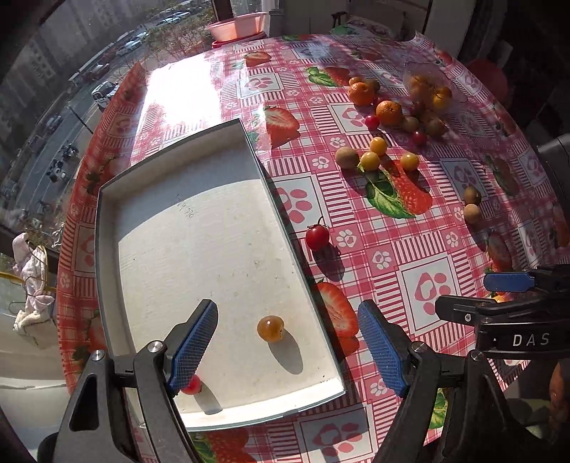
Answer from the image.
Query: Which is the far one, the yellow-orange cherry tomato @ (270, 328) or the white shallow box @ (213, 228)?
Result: white shallow box
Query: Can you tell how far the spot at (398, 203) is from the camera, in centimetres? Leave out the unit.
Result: 21.6
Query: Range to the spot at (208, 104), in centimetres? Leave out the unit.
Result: 28.9
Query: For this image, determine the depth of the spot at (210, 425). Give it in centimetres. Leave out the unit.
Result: 13.1
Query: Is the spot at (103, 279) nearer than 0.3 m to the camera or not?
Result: Yes
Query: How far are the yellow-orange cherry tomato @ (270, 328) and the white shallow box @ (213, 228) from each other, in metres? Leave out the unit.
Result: 0.113
